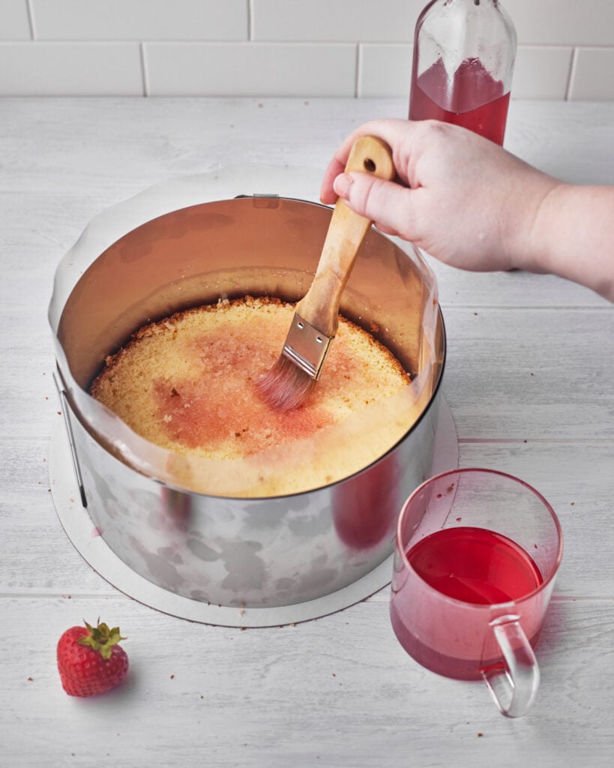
**Question:** From the viewpoint of this shot, is the fresh strawberry under 30 cm away? Write 1 for yes and 0 for no.
**Answer:** 0

**Question:** Need to know the nearer one: the measuring cup handle @ 514,669 or point 59,231.
**Answer:** measuring cup handle @ 514,669

**Question:** How far is point 48,620 located from the fresh strawberry @ 91,660 in centimetres? Digits only.
**Answer:** 5.2

**Question:** What's the distance from my viewpoint to point 158,205 in centimetres? Digits only.
**Answer:** 78.8

**Question:** Which is farther away in this picture, point 592,362 or point 48,620?
**Answer:** point 592,362

